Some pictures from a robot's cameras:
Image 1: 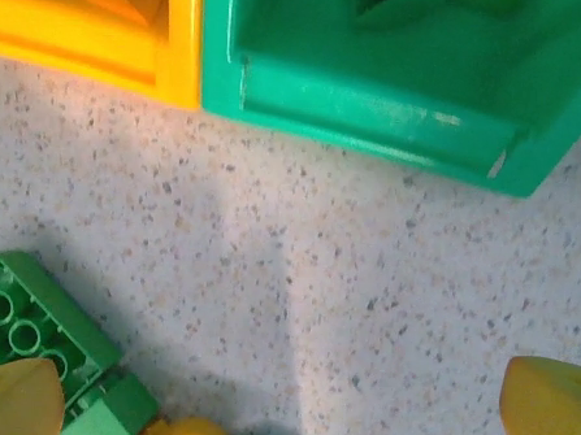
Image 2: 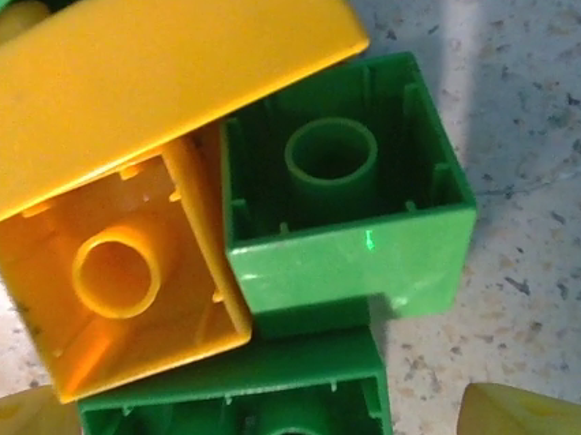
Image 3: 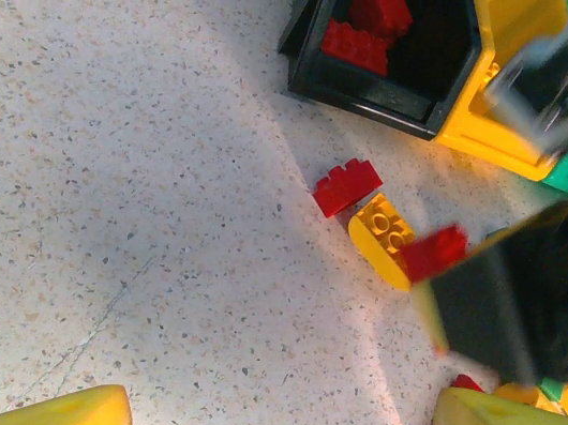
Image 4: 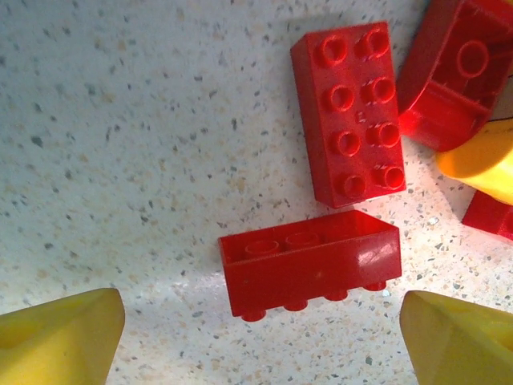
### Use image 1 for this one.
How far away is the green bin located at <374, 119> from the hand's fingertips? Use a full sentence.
Measured from the fingertips, the green bin located at <374, 119> is 104mm away.

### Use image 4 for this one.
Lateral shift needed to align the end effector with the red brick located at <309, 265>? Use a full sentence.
The off-center distance of the red brick located at <309, 265> from the gripper centerline is 16mm to the right.

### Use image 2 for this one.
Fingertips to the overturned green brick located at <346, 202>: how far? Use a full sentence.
The distance from the fingertips to the overturned green brick located at <346, 202> is 42mm.

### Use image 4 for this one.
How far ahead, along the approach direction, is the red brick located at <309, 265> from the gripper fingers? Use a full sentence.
The forward offset of the red brick located at <309, 265> from the gripper's fingertips along the gripper's axis is 17mm.

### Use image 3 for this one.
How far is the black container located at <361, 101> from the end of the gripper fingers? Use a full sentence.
Measured from the fingertips, the black container located at <361, 101> is 244mm away.

